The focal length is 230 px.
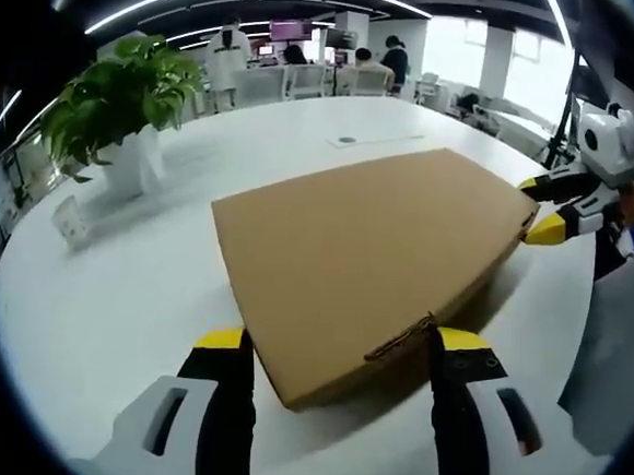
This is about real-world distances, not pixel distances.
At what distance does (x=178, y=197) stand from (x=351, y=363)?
38.7cm

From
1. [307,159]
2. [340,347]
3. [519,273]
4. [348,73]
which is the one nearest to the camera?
[340,347]

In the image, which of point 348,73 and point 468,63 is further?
point 468,63

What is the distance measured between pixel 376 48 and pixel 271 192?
7223 mm

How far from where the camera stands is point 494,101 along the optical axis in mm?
2915

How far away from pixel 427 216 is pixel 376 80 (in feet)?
10.007

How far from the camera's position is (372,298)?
111 millimetres

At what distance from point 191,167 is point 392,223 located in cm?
45.2

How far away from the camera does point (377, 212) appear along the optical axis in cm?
15.8

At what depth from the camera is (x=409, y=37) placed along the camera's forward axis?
3910 millimetres

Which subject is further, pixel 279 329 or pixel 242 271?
pixel 242 271

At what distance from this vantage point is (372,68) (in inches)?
88.03

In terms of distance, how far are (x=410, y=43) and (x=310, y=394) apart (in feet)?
22.149

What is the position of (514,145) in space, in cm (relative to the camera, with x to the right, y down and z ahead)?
(190.4, -89.7, 151.2)

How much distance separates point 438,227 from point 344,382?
0.119 meters

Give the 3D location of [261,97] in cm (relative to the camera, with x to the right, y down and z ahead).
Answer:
(-51.9, -123.1, 175.5)

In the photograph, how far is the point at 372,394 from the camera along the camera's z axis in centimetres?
14.8

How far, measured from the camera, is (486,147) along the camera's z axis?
56.1cm

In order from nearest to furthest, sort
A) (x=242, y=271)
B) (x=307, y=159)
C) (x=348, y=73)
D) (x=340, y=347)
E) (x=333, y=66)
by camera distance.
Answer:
1. (x=340, y=347)
2. (x=242, y=271)
3. (x=307, y=159)
4. (x=348, y=73)
5. (x=333, y=66)

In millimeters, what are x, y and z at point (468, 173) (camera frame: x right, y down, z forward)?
(165, -71, 208)

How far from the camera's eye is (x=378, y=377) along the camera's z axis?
15.8cm

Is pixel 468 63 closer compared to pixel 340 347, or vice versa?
pixel 340 347

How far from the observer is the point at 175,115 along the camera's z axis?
0.314m
